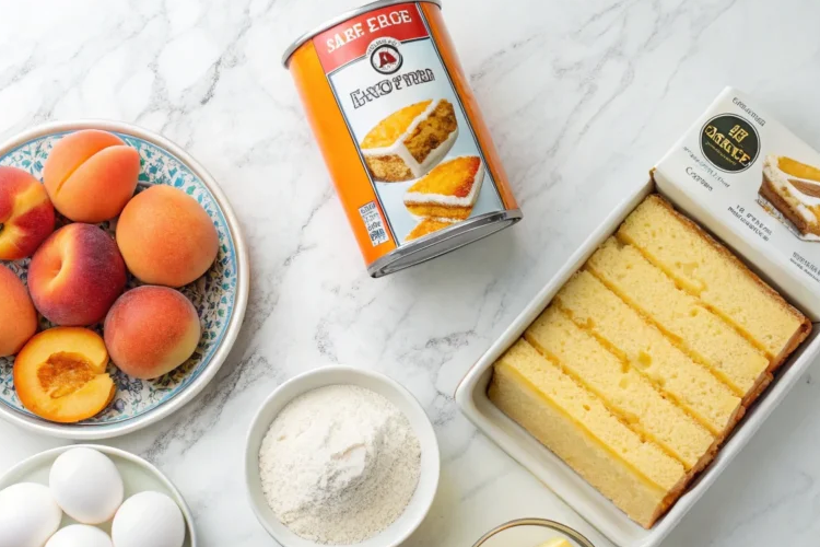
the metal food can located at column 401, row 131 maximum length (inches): 6.5
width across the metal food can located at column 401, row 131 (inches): 4.1
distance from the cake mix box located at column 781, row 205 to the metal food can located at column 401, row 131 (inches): 10.0
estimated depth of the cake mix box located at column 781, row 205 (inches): 26.5
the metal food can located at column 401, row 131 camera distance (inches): 25.7
